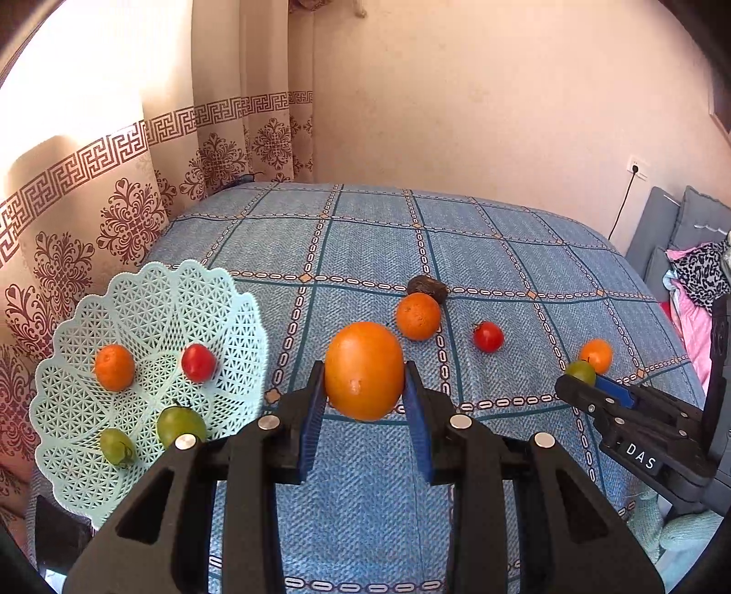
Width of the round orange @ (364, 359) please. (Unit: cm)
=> 3.2 centimetres
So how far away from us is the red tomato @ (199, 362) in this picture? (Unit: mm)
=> 171 millimetres
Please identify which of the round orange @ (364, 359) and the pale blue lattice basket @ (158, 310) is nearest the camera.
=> The round orange
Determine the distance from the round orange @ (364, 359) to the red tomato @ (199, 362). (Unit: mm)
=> 135 millimetres
